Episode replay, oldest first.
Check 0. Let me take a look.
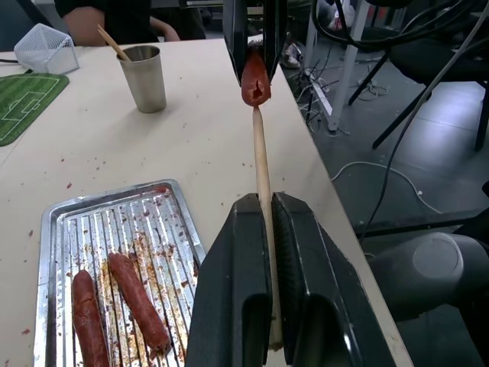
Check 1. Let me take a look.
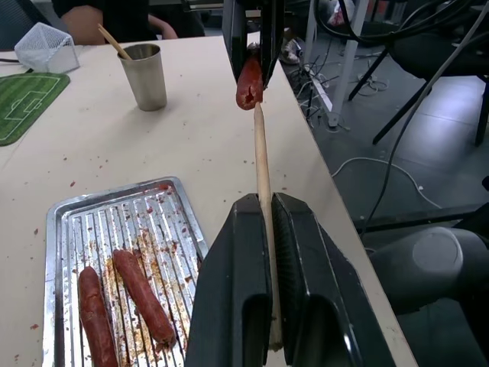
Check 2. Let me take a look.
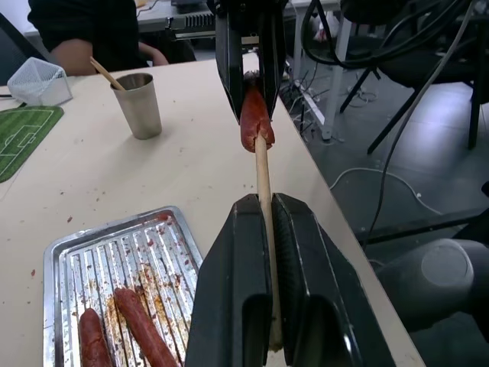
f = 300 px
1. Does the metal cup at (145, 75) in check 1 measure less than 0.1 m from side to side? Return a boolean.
true
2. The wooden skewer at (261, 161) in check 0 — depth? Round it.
Looks like 0.11 m.
